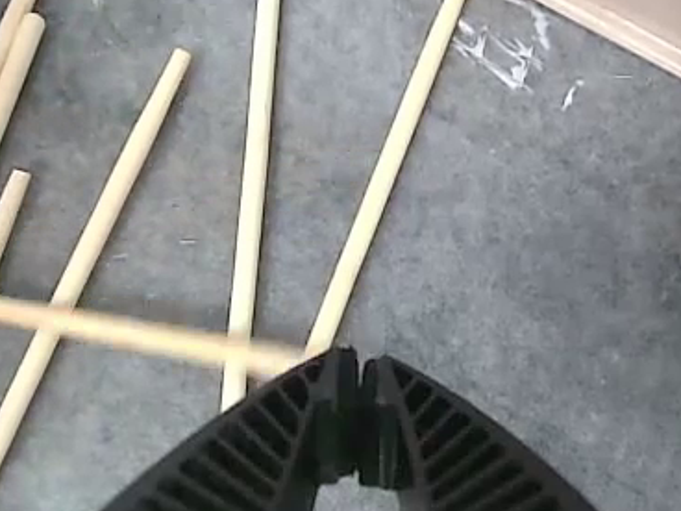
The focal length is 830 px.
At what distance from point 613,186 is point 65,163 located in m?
0.140

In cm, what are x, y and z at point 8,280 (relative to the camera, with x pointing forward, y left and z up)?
(22.3, 8.4, -0.6)

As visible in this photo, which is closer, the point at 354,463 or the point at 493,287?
the point at 354,463

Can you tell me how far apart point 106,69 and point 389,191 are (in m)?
0.081

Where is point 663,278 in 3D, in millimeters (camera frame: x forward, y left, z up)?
(201, -80, -6)

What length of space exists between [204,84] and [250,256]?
1.85 inches

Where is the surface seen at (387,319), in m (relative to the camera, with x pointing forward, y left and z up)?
(0.209, -0.012, -0.016)

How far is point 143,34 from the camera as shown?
223 mm

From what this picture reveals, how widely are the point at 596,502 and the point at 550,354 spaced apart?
0.122 feet

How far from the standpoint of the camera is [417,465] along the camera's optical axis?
0.341 ft

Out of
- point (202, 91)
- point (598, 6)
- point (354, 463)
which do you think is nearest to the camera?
point (354, 463)

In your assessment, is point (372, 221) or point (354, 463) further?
point (372, 221)

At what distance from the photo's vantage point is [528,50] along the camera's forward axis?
0.690 feet

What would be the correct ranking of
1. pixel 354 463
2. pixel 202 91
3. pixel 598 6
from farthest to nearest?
pixel 202 91 → pixel 598 6 → pixel 354 463

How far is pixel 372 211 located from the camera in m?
0.209

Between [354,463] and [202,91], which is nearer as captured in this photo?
[354,463]

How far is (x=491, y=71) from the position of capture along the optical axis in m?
0.211

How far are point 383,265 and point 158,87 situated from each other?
7.3 cm

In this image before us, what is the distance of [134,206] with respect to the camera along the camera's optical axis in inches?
8.66

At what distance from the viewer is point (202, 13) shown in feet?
0.728

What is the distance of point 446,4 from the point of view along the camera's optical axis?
211 mm

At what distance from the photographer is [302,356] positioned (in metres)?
0.211
